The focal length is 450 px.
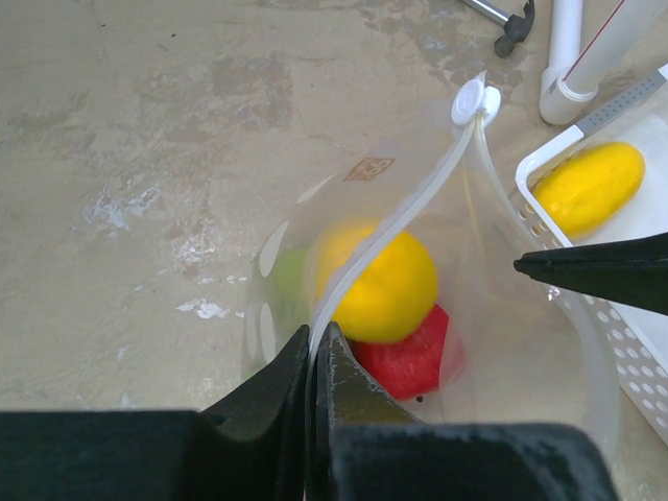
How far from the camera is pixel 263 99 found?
16.20 inches

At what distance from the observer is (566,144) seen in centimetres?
30.4

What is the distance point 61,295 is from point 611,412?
446 mm

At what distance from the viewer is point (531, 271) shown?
0.15 meters

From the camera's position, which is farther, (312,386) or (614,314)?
(614,314)

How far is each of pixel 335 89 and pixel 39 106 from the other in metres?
0.27

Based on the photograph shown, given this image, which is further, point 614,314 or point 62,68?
point 62,68

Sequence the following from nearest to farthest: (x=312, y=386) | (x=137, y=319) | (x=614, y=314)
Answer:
(x=312, y=386) < (x=614, y=314) < (x=137, y=319)

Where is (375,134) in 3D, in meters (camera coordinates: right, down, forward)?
(0.037, -0.104, 0.401)

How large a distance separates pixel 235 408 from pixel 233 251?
30.8 cm

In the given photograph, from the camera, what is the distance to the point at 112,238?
381 millimetres

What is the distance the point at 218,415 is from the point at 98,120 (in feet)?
1.36

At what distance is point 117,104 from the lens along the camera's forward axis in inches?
16.23

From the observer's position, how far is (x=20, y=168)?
39.8 centimetres

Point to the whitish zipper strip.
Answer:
(396,224)

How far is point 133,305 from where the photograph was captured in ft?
1.20

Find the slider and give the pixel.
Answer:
(474, 101)

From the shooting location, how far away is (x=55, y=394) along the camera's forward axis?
0.35 metres

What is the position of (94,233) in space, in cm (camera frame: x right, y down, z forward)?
(-20.3, -1.5, 38.2)
